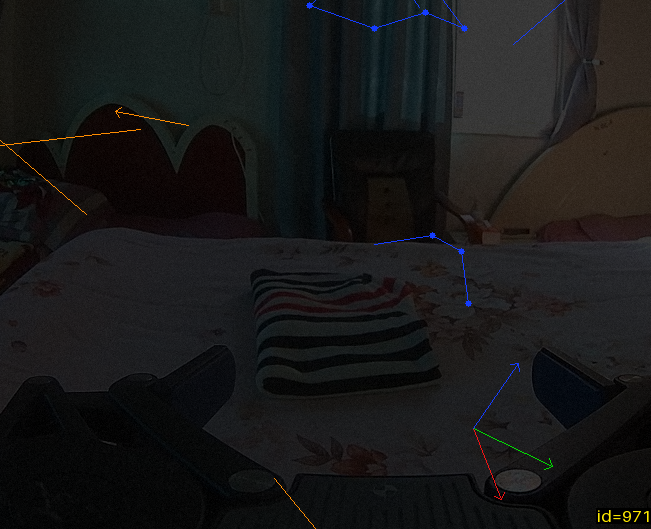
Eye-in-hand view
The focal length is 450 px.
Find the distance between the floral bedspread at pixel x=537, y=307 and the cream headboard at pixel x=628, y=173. approx. 1.84 metres
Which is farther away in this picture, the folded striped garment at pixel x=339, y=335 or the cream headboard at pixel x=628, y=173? the cream headboard
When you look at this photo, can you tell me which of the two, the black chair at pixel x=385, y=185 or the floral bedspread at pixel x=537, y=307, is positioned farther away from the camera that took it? the black chair
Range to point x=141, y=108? approx. 1.93 metres
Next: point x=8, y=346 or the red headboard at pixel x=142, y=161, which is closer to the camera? point x=8, y=346
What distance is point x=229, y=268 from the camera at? approx. 0.85 metres
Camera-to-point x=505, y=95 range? approx. 1.94 metres
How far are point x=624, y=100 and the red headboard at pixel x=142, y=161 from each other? approx. 2.39 metres
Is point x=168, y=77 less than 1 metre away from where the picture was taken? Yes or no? no
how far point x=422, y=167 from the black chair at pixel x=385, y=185 approx. 0.18 metres
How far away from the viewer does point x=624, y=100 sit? approx. 1.83 metres
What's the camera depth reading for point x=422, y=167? approx. 1.85 metres
